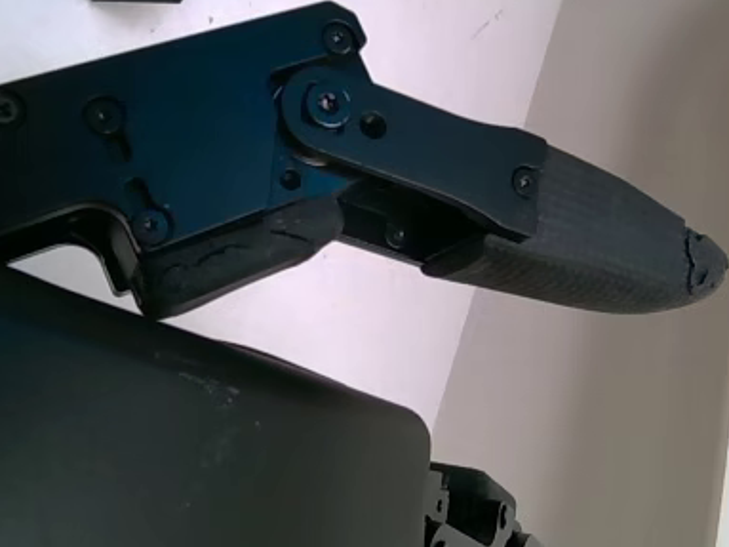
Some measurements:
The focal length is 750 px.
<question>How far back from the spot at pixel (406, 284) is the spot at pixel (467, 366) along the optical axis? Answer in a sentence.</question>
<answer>The depth gap between the spot at pixel (406, 284) and the farther spot at pixel (467, 366) is 7.2 in.</answer>
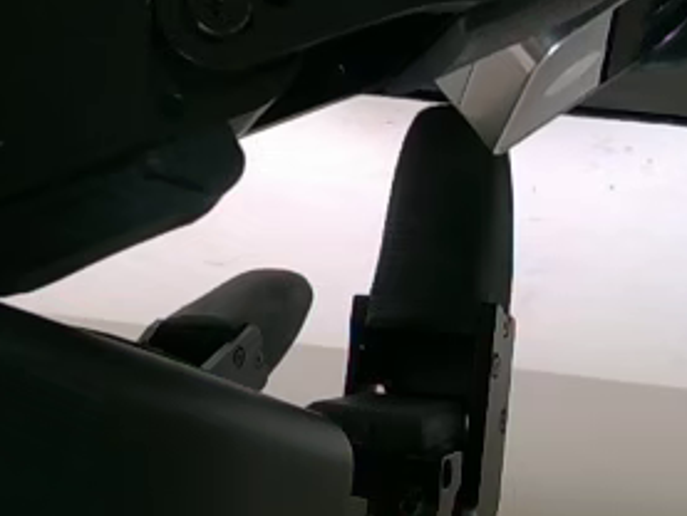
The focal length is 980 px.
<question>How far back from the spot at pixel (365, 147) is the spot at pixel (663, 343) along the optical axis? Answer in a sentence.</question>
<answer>The depth gap between the spot at pixel (365, 147) and the farther spot at pixel (663, 343) is 9.8 in.</answer>
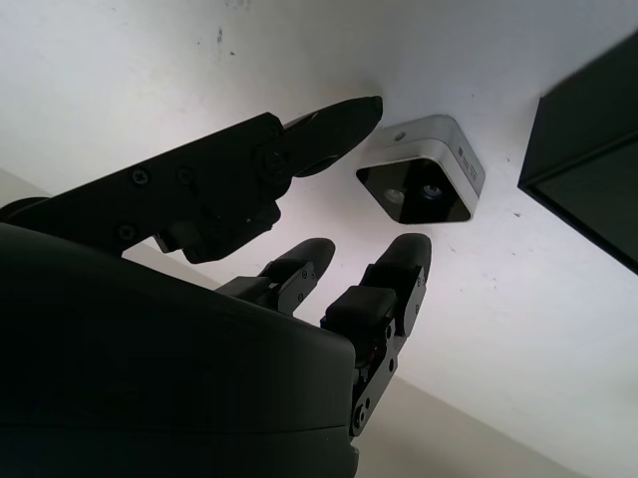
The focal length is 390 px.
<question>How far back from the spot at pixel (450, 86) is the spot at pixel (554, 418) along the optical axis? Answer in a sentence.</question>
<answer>The depth gap between the spot at pixel (450, 86) and the farther spot at pixel (554, 418) is 13.6 in.</answer>
